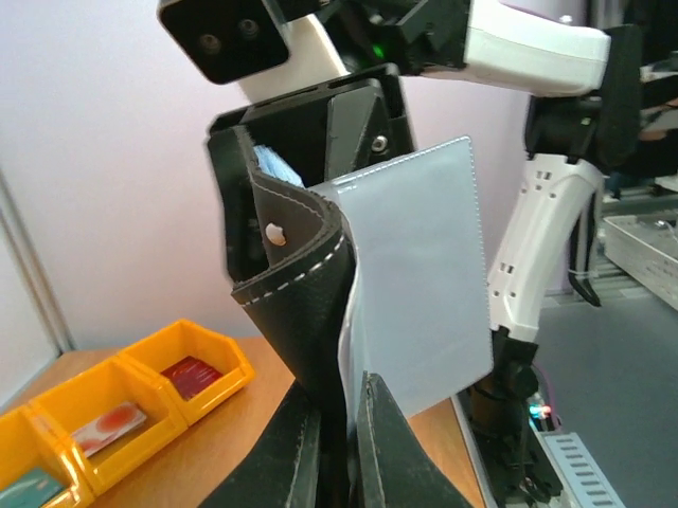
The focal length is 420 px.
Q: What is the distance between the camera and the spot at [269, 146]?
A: 19.2 centimeters.
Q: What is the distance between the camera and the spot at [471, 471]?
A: 45.9 centimeters.
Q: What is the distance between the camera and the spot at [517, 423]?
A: 46.1 centimeters.
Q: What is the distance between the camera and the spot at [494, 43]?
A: 30.8 centimeters.
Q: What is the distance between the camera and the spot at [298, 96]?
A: 19.2 centimeters.
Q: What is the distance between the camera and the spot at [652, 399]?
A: 51.5 centimeters.
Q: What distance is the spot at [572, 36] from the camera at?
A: 34.3 centimeters.
